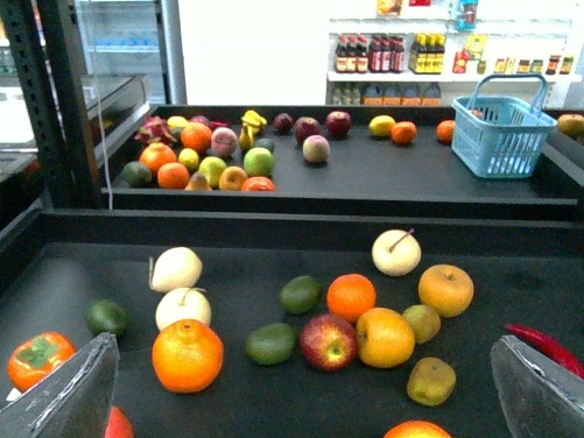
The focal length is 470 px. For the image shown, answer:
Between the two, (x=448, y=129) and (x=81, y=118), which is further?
(x=448, y=129)

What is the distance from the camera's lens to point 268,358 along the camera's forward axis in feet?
2.194

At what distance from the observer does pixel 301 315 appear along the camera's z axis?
0.796 metres

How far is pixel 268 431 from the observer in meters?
0.582

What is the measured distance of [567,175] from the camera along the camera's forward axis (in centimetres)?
131.6

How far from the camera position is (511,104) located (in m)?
1.664

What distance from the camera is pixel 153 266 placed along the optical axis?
92.4 cm

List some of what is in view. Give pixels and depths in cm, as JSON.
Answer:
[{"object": "shelf", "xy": [276, 423], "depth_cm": 59.5}]

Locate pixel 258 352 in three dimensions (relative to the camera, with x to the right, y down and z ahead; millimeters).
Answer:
(-50, 196, 668)

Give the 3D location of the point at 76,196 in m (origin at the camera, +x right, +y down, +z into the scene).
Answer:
(-0.477, -0.050, 1.002)

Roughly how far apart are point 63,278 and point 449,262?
770 mm

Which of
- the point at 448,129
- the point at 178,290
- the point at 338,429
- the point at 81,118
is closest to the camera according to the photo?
the point at 338,429

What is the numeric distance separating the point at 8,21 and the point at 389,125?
52.94 inches

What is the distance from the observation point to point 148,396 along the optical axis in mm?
623

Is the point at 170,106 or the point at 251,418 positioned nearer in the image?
the point at 251,418

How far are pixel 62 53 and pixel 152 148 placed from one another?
0.567 m

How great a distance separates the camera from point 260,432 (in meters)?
0.581

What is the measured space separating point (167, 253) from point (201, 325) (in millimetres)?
234
